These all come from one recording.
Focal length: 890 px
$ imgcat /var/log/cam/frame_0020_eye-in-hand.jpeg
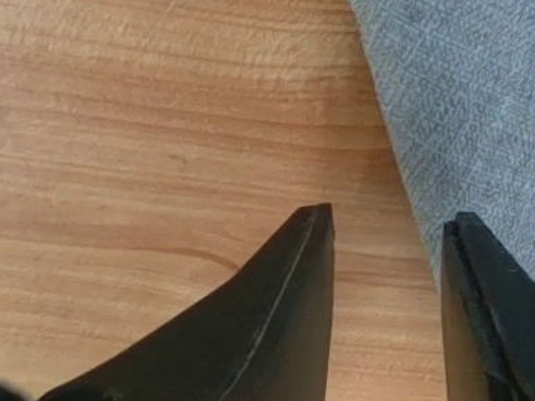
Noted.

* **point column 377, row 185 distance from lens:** 0.165 metres.
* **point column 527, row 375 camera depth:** 0.077 metres.
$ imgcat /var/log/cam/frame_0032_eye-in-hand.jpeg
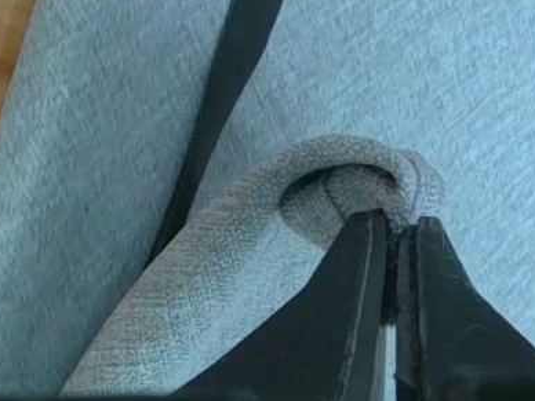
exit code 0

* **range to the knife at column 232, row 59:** 0.229 metres.
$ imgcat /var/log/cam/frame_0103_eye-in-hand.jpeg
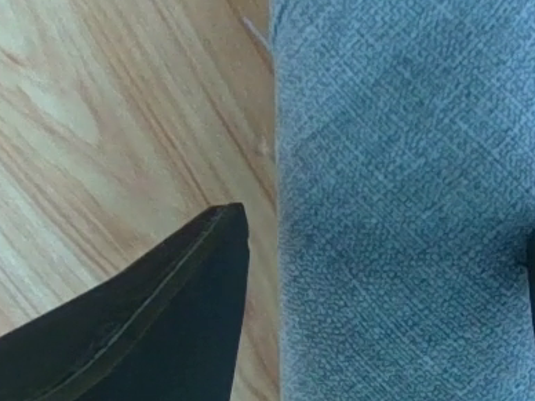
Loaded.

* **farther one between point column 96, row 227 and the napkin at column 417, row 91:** Point column 96, row 227.
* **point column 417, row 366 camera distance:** 0.146 metres.
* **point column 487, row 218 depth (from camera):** 0.139 metres.
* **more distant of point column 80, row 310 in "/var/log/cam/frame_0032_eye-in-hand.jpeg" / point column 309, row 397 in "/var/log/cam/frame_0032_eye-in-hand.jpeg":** Point column 80, row 310 in "/var/log/cam/frame_0032_eye-in-hand.jpeg".
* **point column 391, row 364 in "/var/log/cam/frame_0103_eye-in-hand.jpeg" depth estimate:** 0.146 metres.
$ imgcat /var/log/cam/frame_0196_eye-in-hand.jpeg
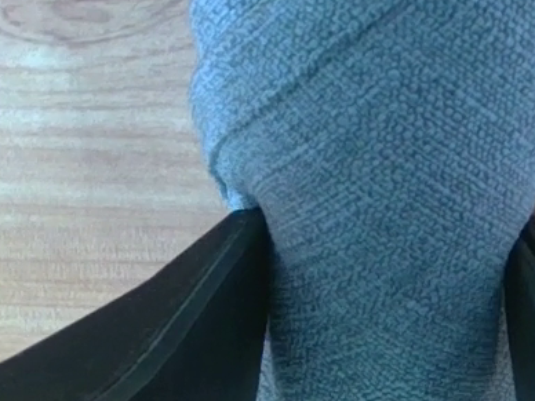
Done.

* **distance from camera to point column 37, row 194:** 0.168 metres.
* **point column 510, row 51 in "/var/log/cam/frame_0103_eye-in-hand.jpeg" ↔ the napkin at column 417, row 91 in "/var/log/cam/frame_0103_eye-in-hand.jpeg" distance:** 0.016 metres.
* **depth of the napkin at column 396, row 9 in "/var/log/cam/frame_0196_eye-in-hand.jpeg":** 0.109 metres.
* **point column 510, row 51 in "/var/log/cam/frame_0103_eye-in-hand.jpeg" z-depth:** 0.131 metres.
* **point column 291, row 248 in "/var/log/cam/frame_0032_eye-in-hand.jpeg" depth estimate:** 0.191 metres.
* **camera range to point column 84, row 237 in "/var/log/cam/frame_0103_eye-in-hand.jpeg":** 0.179 metres.
